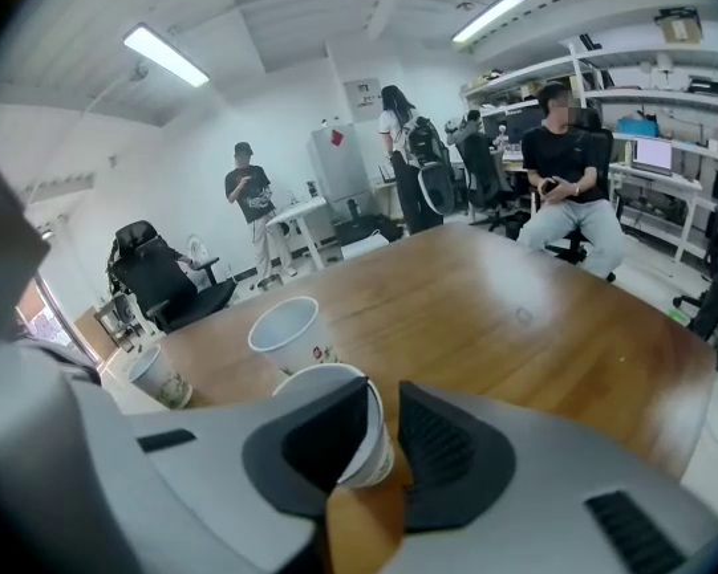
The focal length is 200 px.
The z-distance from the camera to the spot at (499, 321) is 20 cm.
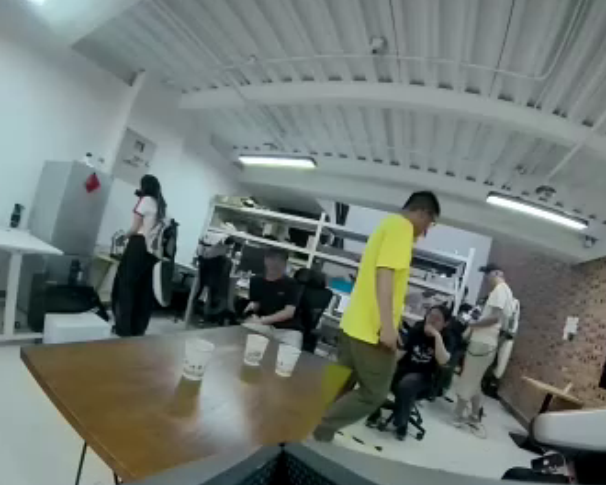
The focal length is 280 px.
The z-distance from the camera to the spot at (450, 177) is 357 cm.
